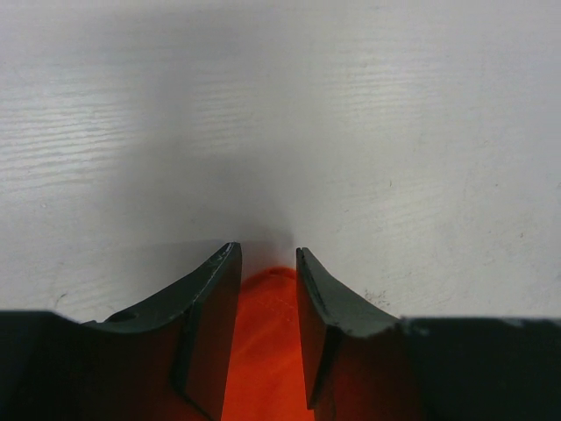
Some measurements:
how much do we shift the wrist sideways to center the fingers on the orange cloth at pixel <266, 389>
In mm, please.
left by 1
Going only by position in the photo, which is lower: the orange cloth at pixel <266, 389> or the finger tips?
the orange cloth at pixel <266, 389>
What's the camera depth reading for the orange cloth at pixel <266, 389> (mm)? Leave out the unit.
176
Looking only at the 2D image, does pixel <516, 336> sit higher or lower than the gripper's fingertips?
lower
